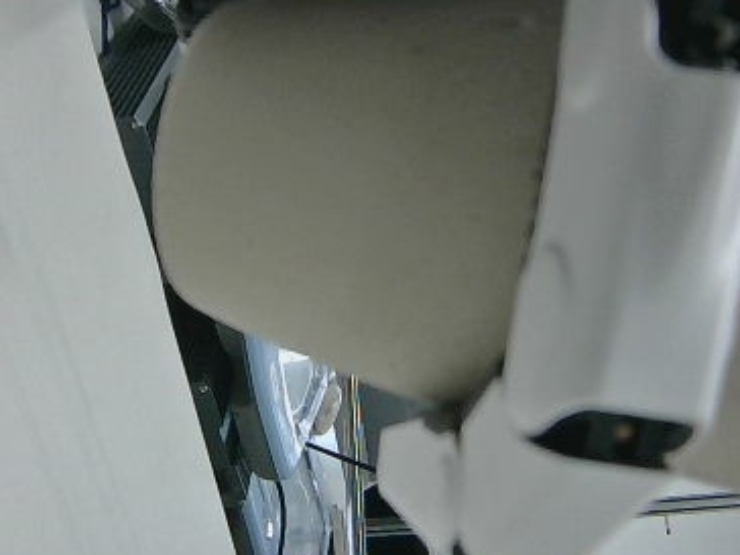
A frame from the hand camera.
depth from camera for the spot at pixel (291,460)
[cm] 65.6 centimetres
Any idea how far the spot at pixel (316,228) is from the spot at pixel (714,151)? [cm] 4.7 centimetres
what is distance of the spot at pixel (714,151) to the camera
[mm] 75 millimetres
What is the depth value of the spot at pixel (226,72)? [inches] 4.4 inches
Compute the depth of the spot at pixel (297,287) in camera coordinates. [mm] 112 millimetres
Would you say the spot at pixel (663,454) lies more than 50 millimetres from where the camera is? yep
